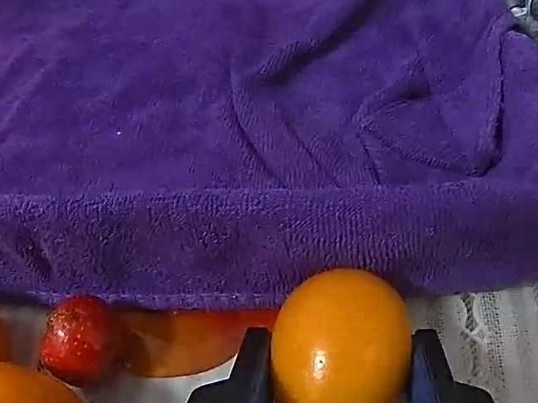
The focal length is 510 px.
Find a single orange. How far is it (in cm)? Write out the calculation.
Position in the image: (341, 360)
Opposite edges: (271, 363), (410, 363)
Size in the image = 410 - 271 = 139 px
True size ≈ 2.9 cm
Depth = focal length × true size / size in the image = 510 × 2.9 / 139 = 10.6 cm
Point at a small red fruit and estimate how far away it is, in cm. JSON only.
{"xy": [78, 326], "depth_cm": 11.1}
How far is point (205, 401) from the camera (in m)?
0.085
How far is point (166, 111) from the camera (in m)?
0.180
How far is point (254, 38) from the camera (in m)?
0.205
